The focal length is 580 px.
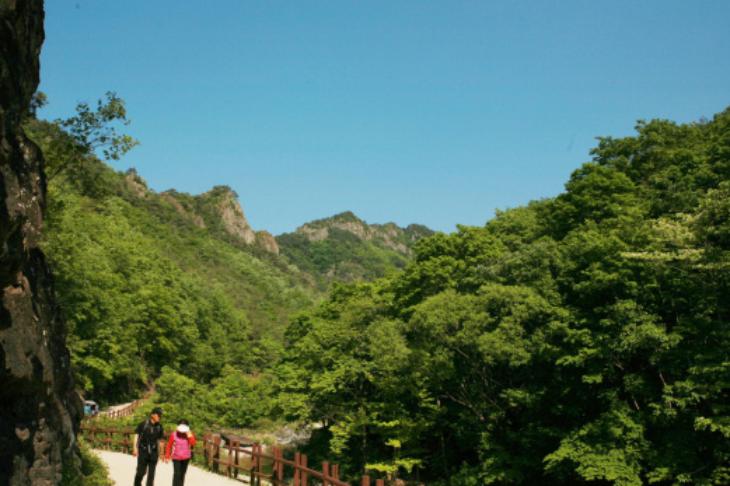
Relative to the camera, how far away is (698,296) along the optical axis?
60.6 feet

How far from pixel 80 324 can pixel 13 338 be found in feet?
76.2

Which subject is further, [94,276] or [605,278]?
[94,276]

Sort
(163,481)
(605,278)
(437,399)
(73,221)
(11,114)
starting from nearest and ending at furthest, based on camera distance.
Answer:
(11,114)
(163,481)
(605,278)
(437,399)
(73,221)

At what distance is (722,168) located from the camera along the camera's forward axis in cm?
2436

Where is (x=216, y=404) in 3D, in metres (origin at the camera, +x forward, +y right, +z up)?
(34.42, -8.80, -9.53)

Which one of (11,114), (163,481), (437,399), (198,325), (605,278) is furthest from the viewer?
(198,325)

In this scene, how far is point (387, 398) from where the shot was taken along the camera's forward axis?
25.0 metres

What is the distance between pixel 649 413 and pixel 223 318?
5615 centimetres

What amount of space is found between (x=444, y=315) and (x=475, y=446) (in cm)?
579

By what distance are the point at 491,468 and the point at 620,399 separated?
515cm

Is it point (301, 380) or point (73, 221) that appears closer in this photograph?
point (301, 380)

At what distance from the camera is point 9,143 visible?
6.63 m

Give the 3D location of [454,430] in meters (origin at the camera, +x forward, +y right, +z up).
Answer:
(25.80, 3.86, -8.13)

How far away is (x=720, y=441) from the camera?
1722cm

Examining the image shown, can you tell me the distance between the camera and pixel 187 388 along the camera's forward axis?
29.6 metres

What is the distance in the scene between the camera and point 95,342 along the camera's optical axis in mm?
30198

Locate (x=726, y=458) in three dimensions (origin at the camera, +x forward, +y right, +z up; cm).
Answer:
(1680, 991, -592)

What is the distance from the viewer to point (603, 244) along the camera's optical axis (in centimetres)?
2045

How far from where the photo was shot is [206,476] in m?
15.2

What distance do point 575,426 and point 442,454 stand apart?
7842mm

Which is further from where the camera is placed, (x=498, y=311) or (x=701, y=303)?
(x=498, y=311)

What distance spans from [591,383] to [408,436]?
7.81 meters
